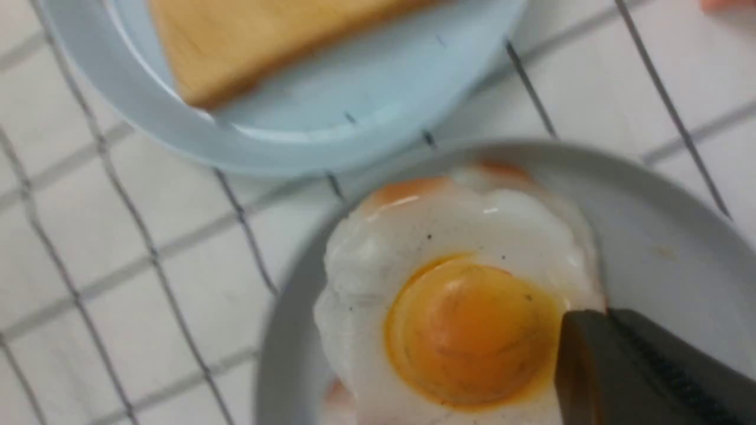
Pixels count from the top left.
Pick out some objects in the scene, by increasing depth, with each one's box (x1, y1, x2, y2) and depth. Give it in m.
gray plate: [256, 140, 756, 425]; 0.189 m
toast slice: [150, 0, 441, 109]; 0.194 m
light blue plate: [42, 0, 526, 176]; 0.204 m
checkered tablecloth: [0, 0, 756, 425]; 0.221 m

